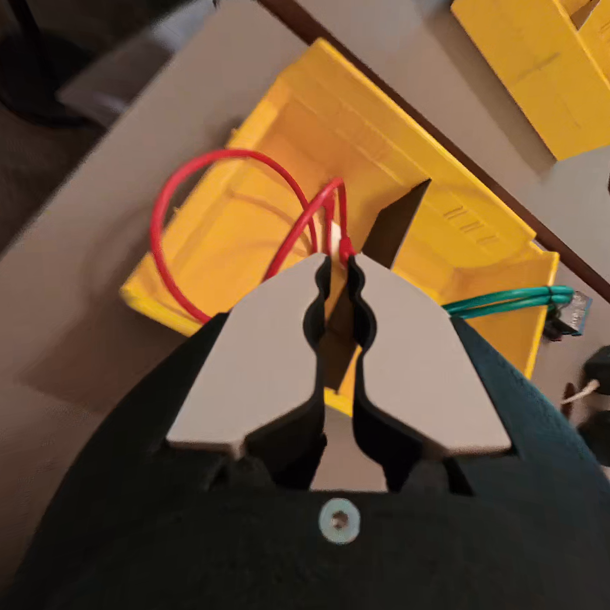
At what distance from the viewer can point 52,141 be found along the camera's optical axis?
90.1 centimetres

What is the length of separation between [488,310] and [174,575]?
0.672 feet

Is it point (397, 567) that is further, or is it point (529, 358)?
point (529, 358)

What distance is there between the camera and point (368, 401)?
0.074 metres

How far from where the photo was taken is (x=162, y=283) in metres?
0.238

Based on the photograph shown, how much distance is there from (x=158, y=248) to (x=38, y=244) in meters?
0.101

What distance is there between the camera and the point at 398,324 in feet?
0.302

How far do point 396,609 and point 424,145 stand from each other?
28.6cm

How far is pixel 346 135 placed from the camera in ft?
0.947

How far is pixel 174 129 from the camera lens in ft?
0.956

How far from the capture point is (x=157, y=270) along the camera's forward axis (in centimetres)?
23.6

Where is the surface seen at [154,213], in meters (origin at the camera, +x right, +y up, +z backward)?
(-0.088, 0.055, -0.215)

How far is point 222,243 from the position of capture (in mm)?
298

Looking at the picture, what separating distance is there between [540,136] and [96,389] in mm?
599

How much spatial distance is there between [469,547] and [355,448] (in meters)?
0.302

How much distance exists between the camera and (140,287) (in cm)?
22.7

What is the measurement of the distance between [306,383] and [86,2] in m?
1.314

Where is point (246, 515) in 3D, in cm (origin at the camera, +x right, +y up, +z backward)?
(-0.8, -3.0, -5.5)

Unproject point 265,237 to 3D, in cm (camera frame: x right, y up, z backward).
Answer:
(-3.4, 6.0, -31.2)
